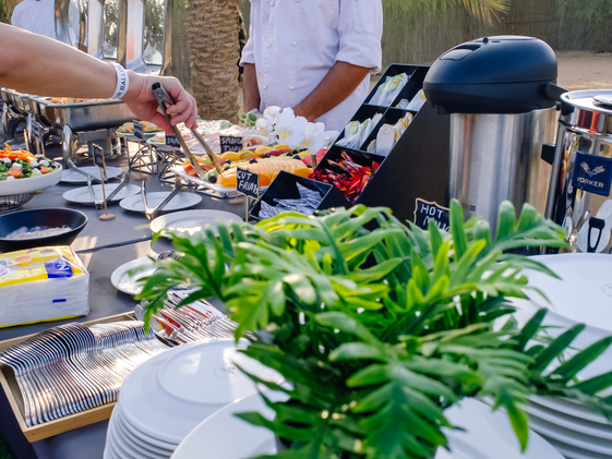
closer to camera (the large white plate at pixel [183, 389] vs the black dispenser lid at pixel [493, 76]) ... large white plate
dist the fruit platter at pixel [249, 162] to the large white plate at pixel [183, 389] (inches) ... 42
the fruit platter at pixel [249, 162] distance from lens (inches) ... 73
